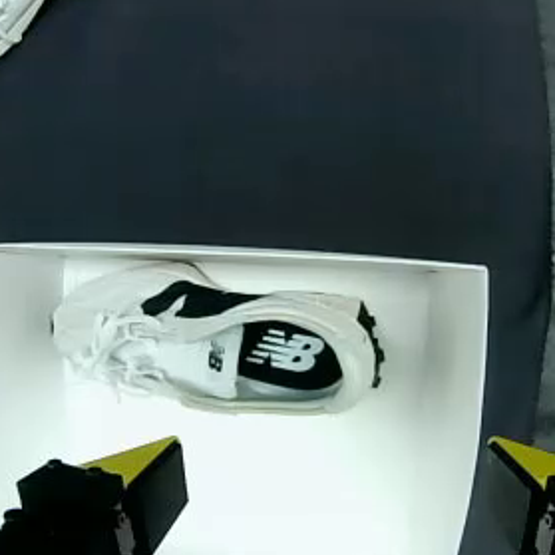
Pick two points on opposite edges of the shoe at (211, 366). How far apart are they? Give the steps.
Actual span ≈ 8.9 cm
Edge pixels: (203, 409), (227, 292)
Apparent span = √((227 - 203)² + (409 - 292)²) = 119 px
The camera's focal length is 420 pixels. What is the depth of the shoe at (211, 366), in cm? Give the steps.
Depth = focal length × actual span / apparent span = 420 × 8.9 / 119 = 31.4 cm
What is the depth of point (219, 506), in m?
0.368
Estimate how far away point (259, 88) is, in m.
0.363
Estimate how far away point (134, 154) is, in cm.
36.8
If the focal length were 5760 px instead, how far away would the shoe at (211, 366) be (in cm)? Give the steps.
Depth = focal length × actual span / apparent span = 5760 × 8.9 / 119 = 430.8 cm
